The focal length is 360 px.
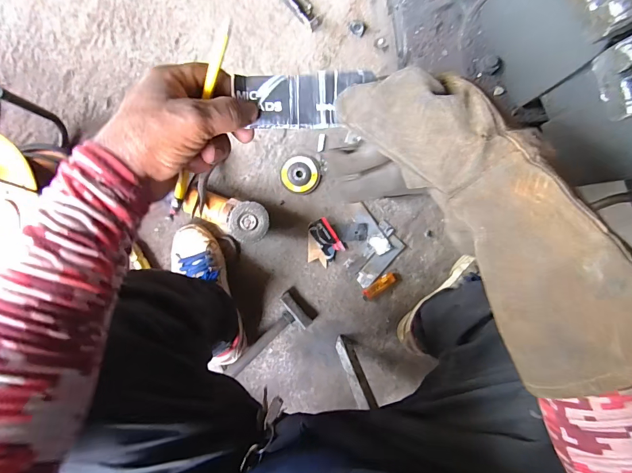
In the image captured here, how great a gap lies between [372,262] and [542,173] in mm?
577

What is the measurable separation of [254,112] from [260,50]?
1.895 ft

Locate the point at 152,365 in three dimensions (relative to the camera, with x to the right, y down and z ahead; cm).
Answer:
(-15.1, 12.0, 33.3)

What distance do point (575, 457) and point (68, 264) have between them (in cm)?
34.5

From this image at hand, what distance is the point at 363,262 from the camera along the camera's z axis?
76.5 cm

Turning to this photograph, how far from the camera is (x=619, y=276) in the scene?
177 mm

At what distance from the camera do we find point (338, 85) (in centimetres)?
26.9

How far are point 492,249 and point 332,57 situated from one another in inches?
27.27

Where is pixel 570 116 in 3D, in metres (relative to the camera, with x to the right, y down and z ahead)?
(0.245, -0.116, 0.347)

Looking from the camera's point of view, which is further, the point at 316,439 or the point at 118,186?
the point at 316,439

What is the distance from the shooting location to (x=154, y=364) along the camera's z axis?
334mm

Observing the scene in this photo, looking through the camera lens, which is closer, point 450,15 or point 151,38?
point 450,15

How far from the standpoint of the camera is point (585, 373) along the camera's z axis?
19.6cm

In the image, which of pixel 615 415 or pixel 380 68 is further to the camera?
pixel 380 68

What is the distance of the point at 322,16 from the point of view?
2.540 feet

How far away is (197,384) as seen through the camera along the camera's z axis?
37.4 cm

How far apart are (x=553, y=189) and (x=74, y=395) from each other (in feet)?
0.994

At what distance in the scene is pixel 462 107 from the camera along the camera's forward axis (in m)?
0.216

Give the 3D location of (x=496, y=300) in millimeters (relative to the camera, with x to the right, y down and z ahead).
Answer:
(117, 42, 235)

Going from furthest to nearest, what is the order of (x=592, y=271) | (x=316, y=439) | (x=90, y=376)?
1. (x=316, y=439)
2. (x=90, y=376)
3. (x=592, y=271)

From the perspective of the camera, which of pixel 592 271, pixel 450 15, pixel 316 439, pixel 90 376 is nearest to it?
pixel 592 271

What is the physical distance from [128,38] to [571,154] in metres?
0.878

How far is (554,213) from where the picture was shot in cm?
19.6
